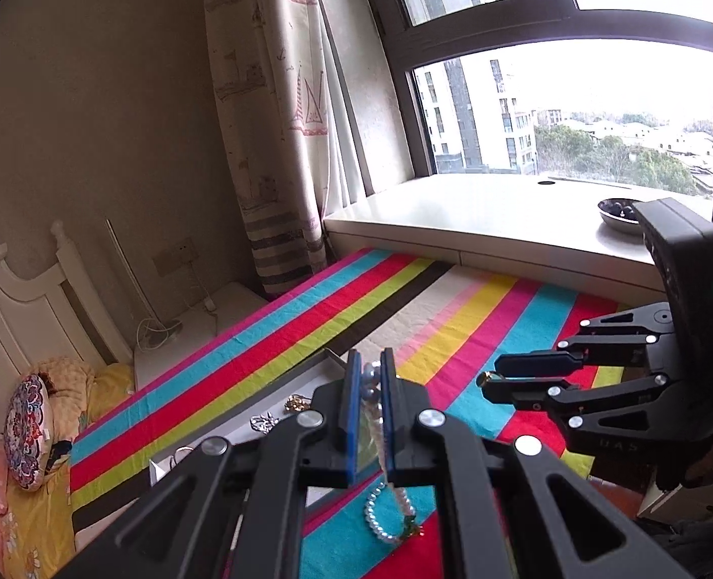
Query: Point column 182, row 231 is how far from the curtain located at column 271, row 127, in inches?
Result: 20.9
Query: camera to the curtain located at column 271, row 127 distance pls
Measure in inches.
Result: 31.5
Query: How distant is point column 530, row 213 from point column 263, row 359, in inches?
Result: 21.1
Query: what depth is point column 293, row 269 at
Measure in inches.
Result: 38.3
